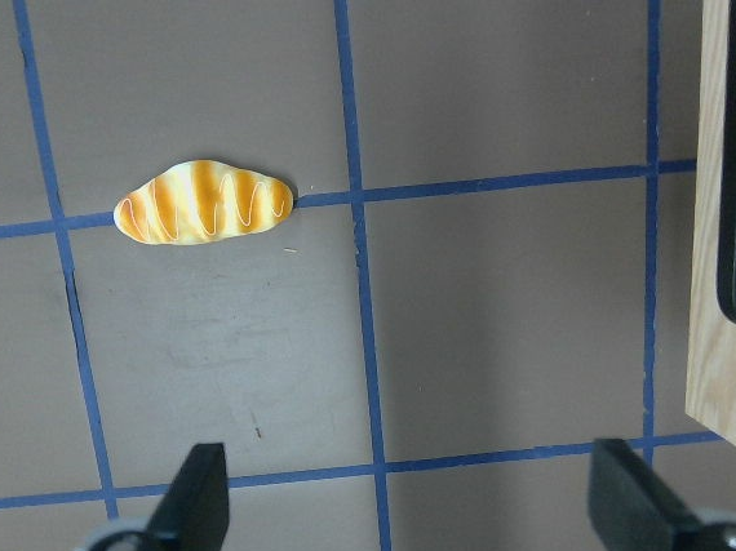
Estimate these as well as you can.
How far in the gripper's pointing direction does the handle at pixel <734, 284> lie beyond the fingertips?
About 17 cm
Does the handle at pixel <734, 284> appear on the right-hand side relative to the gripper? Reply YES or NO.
YES
